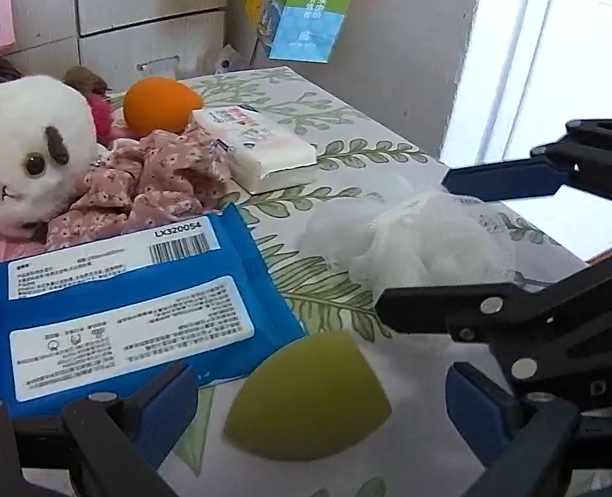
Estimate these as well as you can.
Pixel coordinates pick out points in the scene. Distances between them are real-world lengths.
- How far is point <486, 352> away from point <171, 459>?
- 13.7 centimetres
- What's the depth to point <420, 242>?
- 19.8 centimetres
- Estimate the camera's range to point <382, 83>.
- 77.3 centimetres
